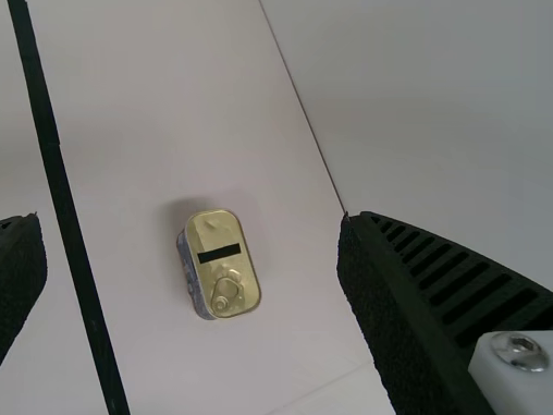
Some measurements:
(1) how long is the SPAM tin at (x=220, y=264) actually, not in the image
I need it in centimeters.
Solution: About 10.0 centimeters
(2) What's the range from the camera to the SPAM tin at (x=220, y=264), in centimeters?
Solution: About 39.8 centimeters
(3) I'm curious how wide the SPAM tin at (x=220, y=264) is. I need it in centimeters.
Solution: About 6.3 centimeters
